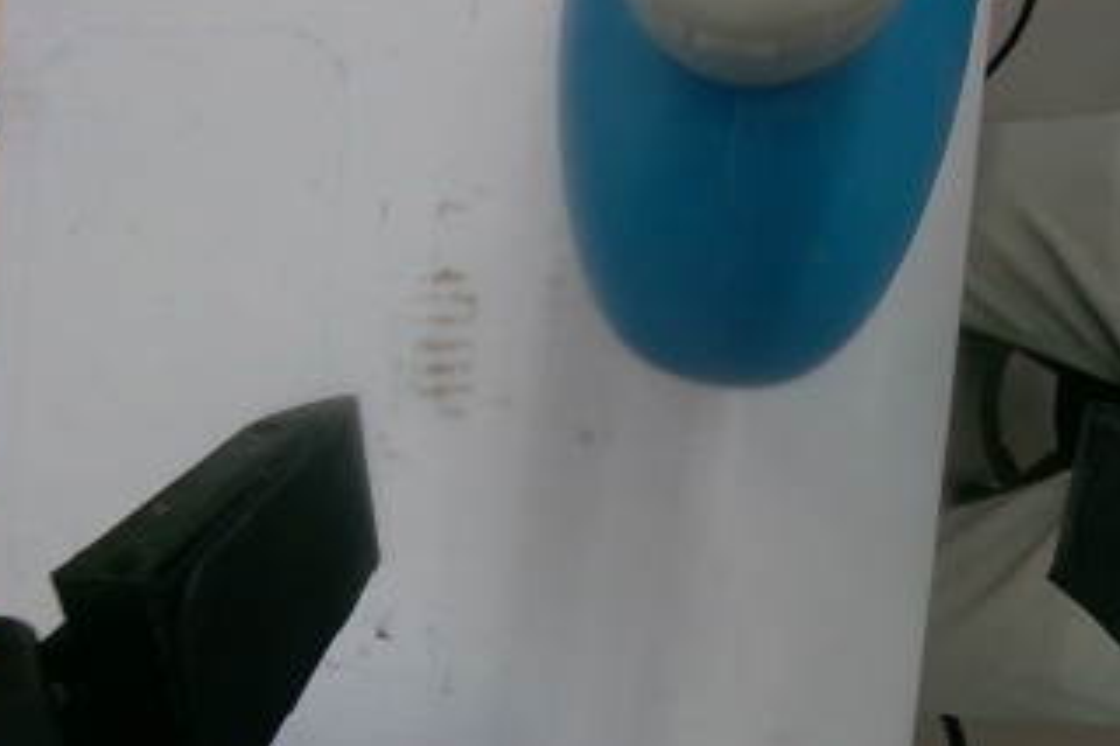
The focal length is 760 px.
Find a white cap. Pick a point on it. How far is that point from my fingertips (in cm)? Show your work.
Where the fingertips would meet: pixel (702, 453), depth ≈ 11.4 cm
White cap: pixel (757, 33), depth ≈ 7.2 cm
Forward = object depth − fingertip depth = 7.2 − 11.4 = -4.2 cm
Right of the fingertips ≈ 0.2 cm
Down from the fingertips ≈ -4.3 cm
Total distance = √(forward² + right² + down²) = √((-4.2)² + 0.2² + (-4.3)²) = 6.0 cm
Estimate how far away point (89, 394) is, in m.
0.401
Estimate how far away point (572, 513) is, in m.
0.363
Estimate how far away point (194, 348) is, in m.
0.392
